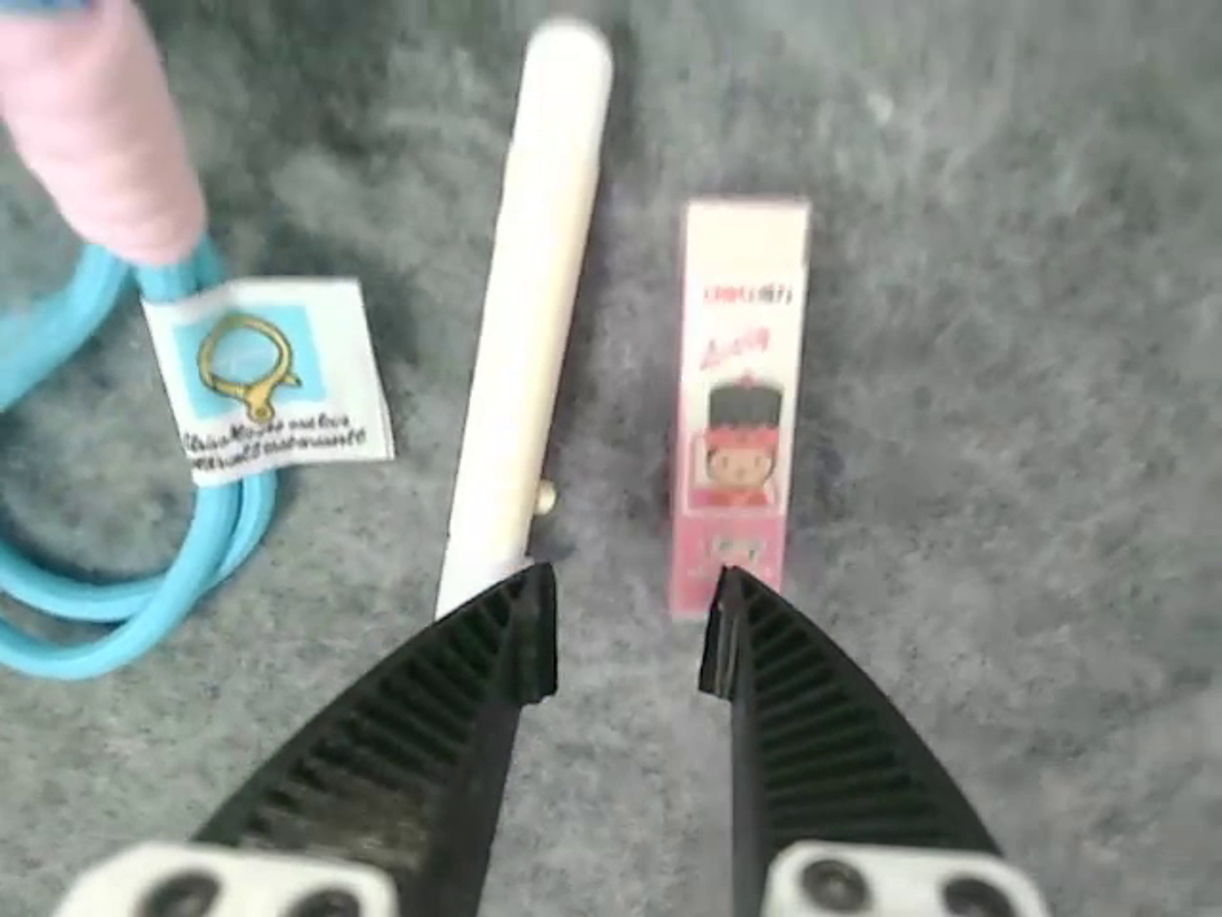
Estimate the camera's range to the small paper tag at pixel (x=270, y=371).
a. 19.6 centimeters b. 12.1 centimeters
b
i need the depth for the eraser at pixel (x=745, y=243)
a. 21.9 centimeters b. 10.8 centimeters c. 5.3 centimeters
b
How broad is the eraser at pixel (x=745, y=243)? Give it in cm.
1.6 centimeters
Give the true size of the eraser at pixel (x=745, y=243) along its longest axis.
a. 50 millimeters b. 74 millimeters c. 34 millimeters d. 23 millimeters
a
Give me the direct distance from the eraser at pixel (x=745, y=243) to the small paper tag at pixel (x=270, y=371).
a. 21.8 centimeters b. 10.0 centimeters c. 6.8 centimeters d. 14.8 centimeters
c
